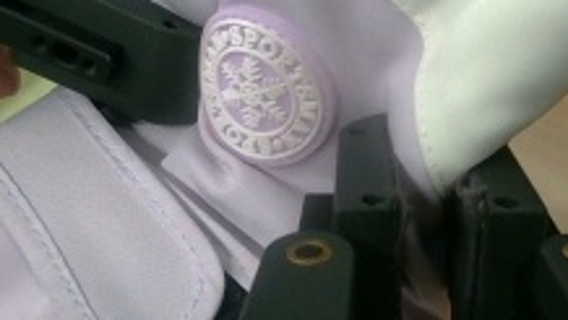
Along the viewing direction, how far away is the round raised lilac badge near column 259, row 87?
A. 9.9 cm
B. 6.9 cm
A
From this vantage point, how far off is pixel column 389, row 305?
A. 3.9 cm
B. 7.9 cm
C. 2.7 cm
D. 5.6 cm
B
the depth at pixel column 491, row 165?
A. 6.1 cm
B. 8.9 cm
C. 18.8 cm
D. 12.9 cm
B
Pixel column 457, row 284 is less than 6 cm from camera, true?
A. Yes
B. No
B
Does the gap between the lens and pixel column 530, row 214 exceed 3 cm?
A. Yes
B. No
A
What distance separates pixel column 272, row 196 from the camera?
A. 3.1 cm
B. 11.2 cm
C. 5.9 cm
B
